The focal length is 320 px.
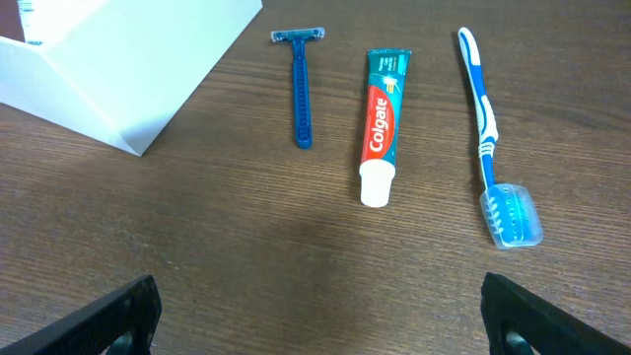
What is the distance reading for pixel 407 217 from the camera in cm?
19.6

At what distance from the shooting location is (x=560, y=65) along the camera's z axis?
252 mm

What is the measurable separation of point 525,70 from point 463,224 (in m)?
0.15

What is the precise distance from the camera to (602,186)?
0.20m

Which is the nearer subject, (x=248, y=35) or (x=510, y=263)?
(x=510, y=263)

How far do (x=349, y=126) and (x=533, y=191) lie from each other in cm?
12.6

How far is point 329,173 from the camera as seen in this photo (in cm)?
21.5

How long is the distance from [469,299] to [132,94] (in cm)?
23.5

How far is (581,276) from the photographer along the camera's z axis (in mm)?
172

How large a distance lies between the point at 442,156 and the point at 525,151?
56mm

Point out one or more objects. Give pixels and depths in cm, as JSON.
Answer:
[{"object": "razor", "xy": [301, 90], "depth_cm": 24.6}, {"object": "tube", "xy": [380, 122], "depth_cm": 20.8}, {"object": "toothbrush", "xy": [488, 139], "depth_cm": 20.8}]

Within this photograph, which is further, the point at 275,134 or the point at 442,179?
the point at 275,134

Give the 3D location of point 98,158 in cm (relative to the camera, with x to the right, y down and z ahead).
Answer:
(-15.7, -1.3, 23.2)

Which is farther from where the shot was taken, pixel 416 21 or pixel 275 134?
pixel 416 21

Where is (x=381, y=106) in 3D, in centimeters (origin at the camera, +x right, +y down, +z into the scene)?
(4.6, -4.8, 21.7)

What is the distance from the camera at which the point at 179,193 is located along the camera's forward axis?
213 mm

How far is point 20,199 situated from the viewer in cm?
21.8

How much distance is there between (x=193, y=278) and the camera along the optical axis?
184 millimetres
